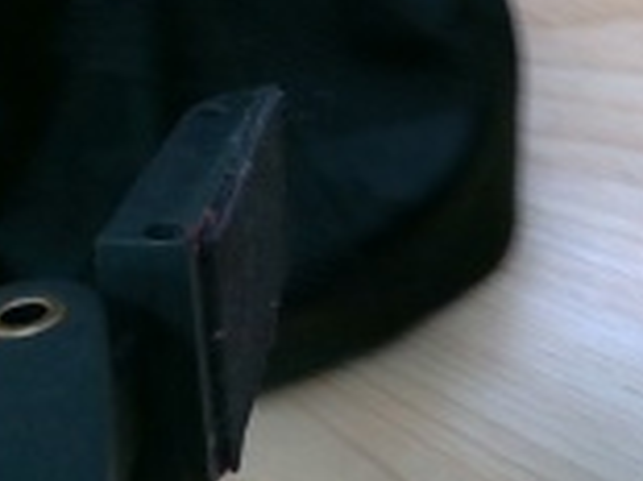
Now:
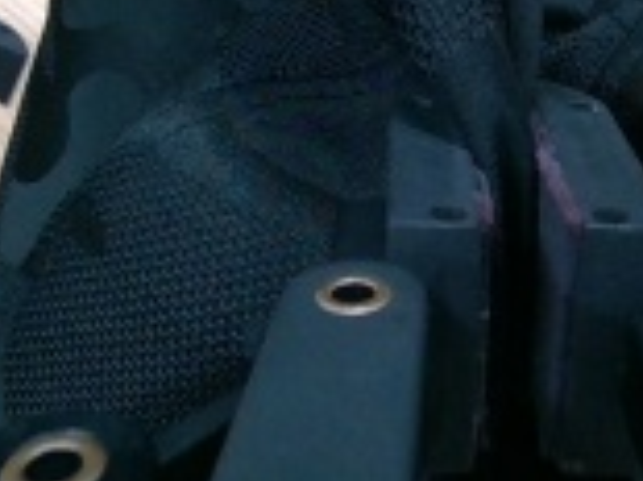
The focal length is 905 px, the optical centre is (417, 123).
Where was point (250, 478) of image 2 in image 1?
on the gripper
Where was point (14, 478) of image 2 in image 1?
on the gripper
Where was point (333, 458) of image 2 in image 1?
on the gripper
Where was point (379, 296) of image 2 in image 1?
on the gripper
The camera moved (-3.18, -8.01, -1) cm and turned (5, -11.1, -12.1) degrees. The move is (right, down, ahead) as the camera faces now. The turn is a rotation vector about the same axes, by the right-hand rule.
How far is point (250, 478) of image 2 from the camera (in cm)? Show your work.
Match in image 1: it moves with the camera, so can't triangulate
Depth by eye ~ 5.5 cm
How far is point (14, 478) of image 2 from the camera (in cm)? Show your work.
Match in image 1: it moves with the camera, so can't triangulate
Depth by eye ~ 5.7 cm
